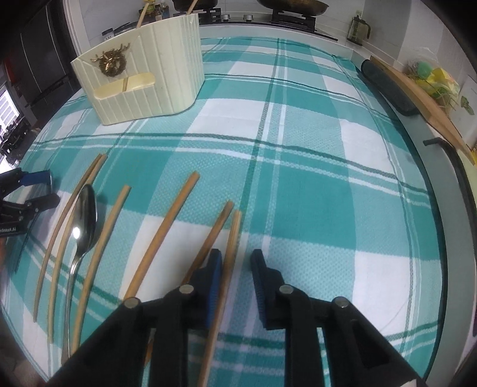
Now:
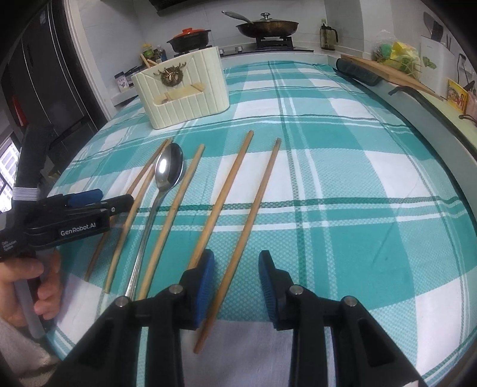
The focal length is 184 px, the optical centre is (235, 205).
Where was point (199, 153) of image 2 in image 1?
[121, 199]
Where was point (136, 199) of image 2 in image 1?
[59, 250]
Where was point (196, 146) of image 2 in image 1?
[121, 184]
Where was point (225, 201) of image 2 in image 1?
hidden
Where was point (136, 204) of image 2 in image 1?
[60, 257]
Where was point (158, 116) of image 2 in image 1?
[101, 111]
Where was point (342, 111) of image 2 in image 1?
[354, 149]
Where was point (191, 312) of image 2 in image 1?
on the gripper
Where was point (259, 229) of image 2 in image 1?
hidden
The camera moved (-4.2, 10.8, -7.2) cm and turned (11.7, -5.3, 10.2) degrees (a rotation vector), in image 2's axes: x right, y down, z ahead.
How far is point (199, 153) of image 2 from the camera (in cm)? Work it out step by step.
Match in image 1: (121, 199)
Lens distortion: too large to triangulate
Depth by eye: about 21.7 cm
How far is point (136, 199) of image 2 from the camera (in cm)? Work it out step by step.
Match in image 1: (59, 250)
Lens distortion: too large to triangulate
Depth by eye: about 19.1 cm
